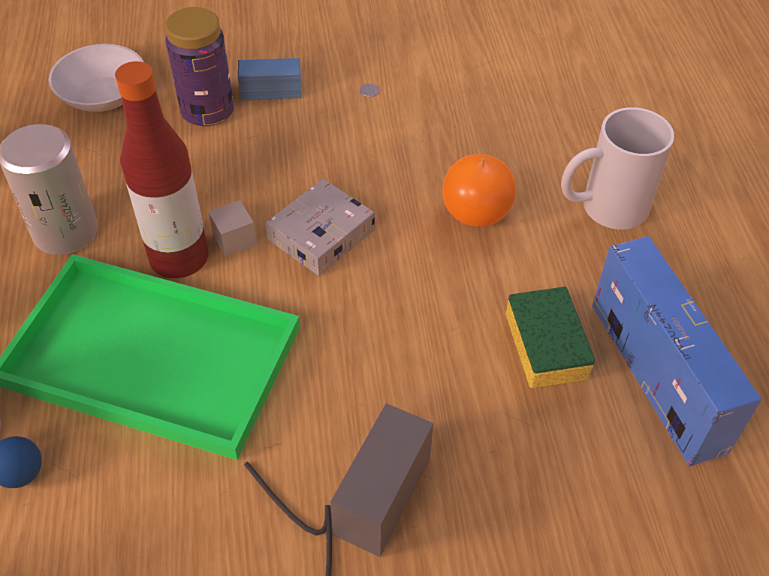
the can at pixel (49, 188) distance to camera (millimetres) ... 885
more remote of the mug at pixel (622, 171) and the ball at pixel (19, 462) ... mug
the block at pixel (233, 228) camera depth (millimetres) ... 938
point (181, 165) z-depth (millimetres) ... 844
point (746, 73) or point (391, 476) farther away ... point (746, 73)
